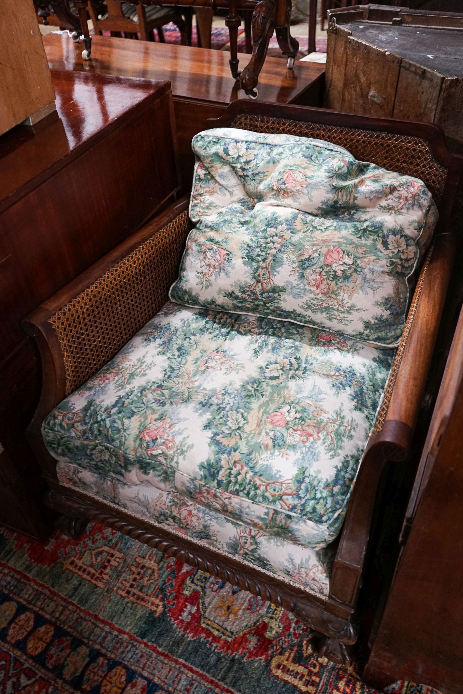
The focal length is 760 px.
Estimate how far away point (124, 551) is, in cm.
168.5
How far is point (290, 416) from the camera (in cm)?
141.6
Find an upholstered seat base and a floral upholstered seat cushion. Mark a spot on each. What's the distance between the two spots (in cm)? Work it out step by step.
Upholstered seat base: at (207, 527), depth ≈ 142.6 cm
Floral upholstered seat cushion: at (231, 420), depth ≈ 142.4 cm
Difference in the image plane ≈ 20.8 cm
Depth difference = 142.6 - 142.4 = 0.2 cm
Distance = sqrt(difference in the image plane^2 + depth difference^2) = sqrt(20.8^2 + 0.2^2) = 20.8 cm
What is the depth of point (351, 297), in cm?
151.4
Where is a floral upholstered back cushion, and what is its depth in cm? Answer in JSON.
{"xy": [303, 234], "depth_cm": 153.4}
